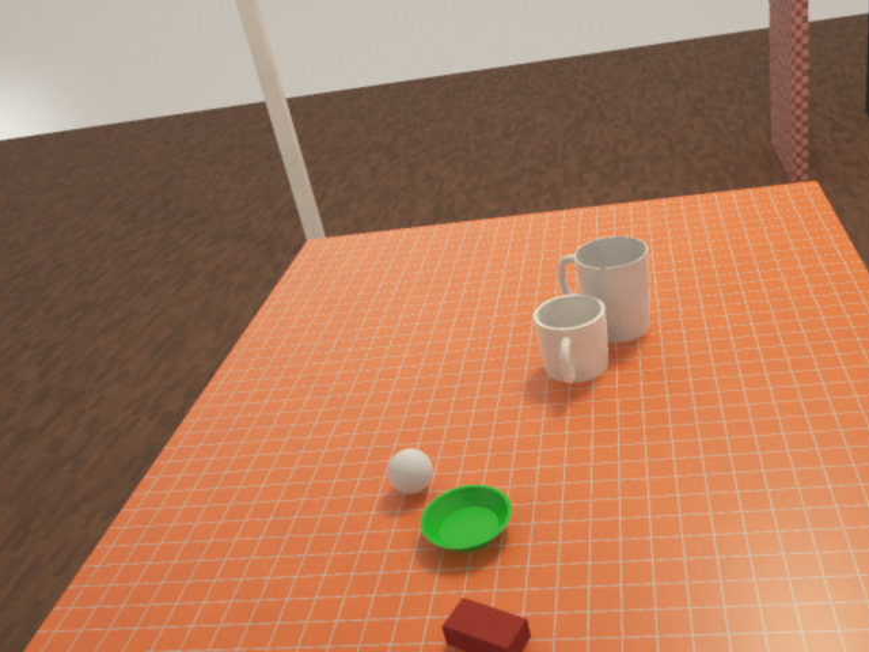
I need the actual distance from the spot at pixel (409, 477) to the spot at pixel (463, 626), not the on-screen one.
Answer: About 19.3 cm
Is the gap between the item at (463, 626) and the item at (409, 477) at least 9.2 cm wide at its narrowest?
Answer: Yes
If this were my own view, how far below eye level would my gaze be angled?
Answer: About 28°
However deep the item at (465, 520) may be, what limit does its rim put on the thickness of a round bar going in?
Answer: About 7.7 cm
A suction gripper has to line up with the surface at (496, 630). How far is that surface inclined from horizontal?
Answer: About 0°
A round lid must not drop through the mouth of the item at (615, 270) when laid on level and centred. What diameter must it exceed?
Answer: About 8.3 cm
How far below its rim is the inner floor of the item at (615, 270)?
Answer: About 9.6 cm
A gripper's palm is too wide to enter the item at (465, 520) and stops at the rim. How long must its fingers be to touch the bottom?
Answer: About 1.5 cm
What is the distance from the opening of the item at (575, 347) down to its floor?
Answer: About 6.4 cm
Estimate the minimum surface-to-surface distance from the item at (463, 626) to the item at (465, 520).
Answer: About 5.8 cm
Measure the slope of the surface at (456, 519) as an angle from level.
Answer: About 1°
